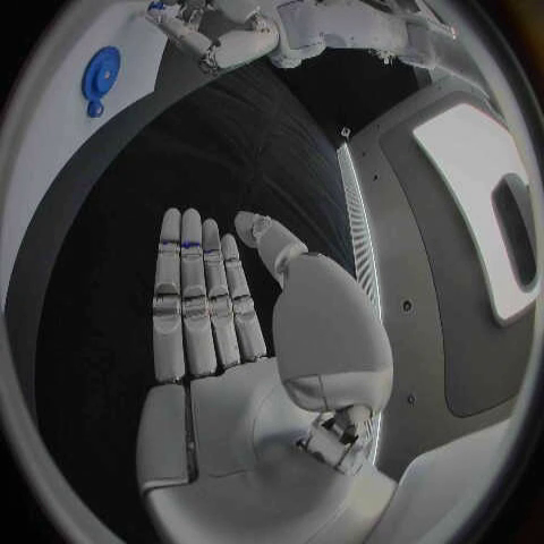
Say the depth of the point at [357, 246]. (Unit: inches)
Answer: 68.1 in
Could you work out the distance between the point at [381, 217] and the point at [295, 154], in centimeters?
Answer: 118.0 cm
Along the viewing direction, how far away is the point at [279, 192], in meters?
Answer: 0.984 m
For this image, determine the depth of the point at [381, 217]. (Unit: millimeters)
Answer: 1486 mm
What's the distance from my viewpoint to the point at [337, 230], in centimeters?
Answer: 153.2 cm
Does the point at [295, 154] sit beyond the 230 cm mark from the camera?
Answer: no
